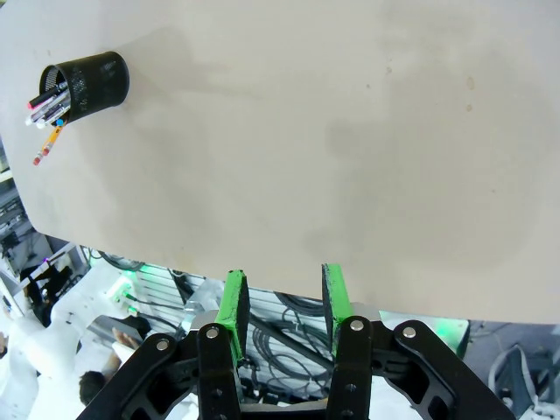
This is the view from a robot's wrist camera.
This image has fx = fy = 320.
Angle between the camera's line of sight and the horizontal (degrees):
55
